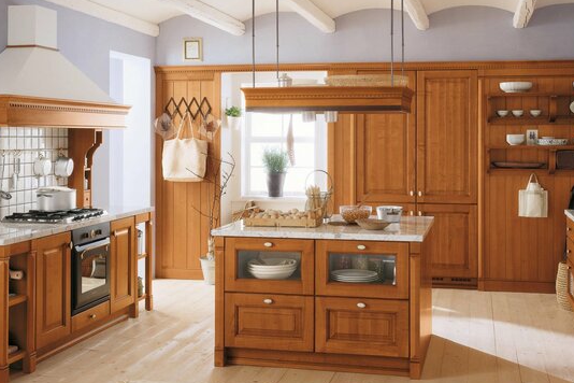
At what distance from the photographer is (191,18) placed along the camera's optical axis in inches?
315

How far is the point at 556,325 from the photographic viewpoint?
20.0ft

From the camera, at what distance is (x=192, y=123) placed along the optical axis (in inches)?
316

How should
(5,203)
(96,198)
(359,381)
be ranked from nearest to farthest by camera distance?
1. (359,381)
2. (5,203)
3. (96,198)

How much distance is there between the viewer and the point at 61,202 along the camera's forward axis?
567cm

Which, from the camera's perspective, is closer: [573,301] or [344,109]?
[344,109]

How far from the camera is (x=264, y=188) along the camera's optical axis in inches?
345

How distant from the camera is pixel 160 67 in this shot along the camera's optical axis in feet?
26.4

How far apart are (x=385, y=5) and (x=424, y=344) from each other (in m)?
3.65

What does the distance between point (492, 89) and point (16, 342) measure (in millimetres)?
4744

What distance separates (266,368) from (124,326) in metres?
1.55

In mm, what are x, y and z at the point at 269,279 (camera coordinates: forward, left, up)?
(4894, 108, -531)

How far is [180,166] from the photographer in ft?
25.8

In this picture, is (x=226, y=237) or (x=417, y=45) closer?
(x=226, y=237)

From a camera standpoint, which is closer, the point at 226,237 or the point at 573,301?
the point at 226,237

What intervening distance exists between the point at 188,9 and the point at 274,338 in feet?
9.64

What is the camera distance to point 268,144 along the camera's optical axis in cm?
872

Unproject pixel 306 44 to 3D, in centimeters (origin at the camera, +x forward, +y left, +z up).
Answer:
(780, -19, 141)

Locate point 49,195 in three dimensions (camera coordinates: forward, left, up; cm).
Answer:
(563, 165, -3)

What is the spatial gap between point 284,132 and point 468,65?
2.18 meters

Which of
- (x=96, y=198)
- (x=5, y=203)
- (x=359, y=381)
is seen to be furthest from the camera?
(x=96, y=198)

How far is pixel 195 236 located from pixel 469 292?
108 inches

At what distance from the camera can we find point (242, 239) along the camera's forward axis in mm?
4917
